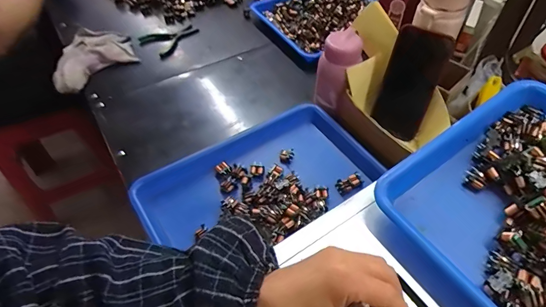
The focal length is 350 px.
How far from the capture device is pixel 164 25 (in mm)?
844

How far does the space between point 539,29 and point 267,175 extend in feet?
1.509

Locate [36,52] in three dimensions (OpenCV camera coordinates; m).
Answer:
(-0.519, -0.221, 0.815)

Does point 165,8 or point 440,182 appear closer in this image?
point 440,182

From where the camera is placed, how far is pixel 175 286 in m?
0.254

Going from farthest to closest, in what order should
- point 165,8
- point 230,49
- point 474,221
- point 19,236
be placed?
1. point 165,8
2. point 230,49
3. point 474,221
4. point 19,236

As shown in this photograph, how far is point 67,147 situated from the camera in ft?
5.014

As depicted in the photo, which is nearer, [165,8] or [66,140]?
[165,8]

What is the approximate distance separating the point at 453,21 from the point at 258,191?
36.8cm

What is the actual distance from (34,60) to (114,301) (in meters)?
0.772

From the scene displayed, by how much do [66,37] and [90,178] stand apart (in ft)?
1.976

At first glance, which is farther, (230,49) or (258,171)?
(230,49)

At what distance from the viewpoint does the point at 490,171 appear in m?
0.333

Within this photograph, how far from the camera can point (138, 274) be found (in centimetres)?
26.7

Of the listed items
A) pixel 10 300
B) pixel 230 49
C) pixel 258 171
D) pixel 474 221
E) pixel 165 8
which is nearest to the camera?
pixel 10 300

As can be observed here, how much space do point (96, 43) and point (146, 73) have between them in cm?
12.2

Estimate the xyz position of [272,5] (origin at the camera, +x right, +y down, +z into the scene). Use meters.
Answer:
(0.001, -0.358, 0.860)

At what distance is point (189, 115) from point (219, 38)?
0.852 feet

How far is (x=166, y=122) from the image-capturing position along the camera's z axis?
631 mm

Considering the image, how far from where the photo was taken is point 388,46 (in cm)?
57.1

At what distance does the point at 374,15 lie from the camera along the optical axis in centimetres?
55.1

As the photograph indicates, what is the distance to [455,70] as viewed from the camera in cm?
61.8

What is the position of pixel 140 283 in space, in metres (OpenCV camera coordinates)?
(-0.097, 0.096, 0.262)
